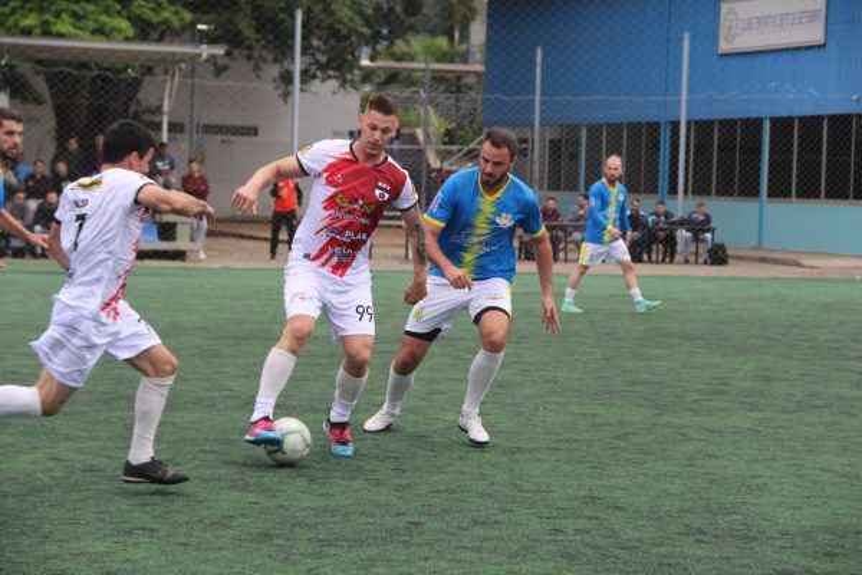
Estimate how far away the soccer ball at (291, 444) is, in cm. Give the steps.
Opposite edges: (288, 416), (288, 465)
Physical span ≈ 24.8 cm
Span in pixels = 465 − 416 = 49 px
Focal length ≈ 1530 px
Depth = focal length × physical span / span in pixels = 1530 × 24.8 / 49 = 774.4 cm
